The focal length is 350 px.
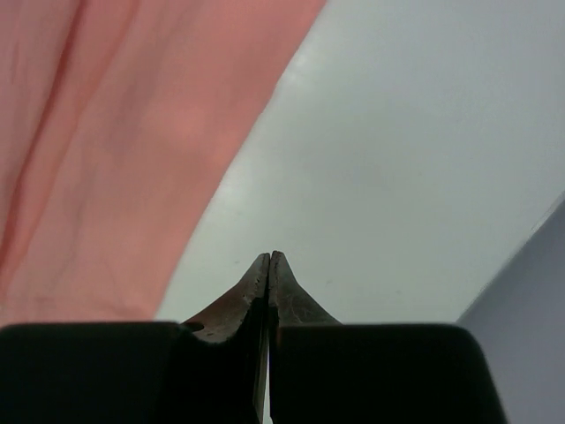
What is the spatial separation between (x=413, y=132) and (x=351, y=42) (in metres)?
0.087

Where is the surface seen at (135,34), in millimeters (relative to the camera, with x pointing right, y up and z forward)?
(-78, 94, 181)

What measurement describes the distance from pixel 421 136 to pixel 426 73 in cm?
4.7

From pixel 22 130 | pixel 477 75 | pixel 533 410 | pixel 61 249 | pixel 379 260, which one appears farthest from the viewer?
pixel 533 410

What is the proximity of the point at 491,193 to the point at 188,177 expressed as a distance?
0.279 m

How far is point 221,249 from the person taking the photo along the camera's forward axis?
0.270 m

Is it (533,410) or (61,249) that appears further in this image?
(533,410)

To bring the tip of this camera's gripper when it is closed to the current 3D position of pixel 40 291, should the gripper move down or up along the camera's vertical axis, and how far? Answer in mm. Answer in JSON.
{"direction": "down", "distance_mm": 34}

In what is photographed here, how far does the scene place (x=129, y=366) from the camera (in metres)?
0.032

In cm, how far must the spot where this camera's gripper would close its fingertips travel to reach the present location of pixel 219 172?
10.8

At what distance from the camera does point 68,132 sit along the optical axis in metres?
0.196

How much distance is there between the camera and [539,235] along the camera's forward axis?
0.409 m

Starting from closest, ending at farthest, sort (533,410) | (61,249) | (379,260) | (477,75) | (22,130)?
(22,130) → (61,249) → (477,75) → (379,260) → (533,410)

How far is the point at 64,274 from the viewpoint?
23.8 cm

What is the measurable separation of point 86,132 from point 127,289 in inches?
4.73

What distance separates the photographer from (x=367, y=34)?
22.4 centimetres

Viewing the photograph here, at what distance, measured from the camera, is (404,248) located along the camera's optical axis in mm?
332

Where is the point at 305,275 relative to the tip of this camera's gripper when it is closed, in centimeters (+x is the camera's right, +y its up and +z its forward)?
(2.3, -3.4, 16.0)

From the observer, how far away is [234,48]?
20.0cm

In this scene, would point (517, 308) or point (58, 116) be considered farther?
point (517, 308)

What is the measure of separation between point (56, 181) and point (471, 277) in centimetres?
40.2

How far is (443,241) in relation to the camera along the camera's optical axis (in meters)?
0.343

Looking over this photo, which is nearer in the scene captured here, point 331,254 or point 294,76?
point 294,76

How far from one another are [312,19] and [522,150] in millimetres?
234

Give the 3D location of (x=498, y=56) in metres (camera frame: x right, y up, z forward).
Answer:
(0.162, 0.119, 0.261)

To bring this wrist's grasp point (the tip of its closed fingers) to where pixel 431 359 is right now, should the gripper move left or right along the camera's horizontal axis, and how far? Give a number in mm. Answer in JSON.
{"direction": "right", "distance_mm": 19}

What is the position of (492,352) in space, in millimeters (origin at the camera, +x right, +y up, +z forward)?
(253, -167, 419)
